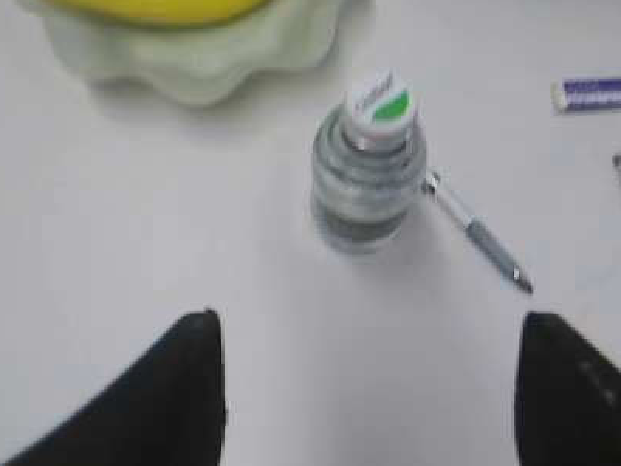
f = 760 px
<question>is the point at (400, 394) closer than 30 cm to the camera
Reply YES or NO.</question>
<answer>NO.</answer>
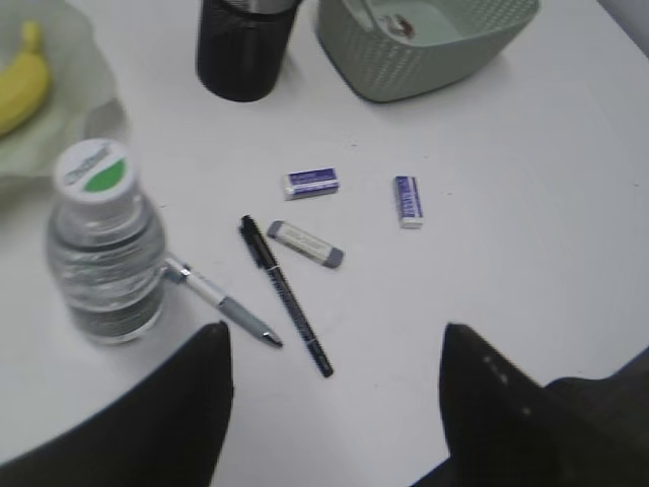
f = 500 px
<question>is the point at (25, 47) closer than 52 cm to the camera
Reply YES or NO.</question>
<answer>YES.</answer>
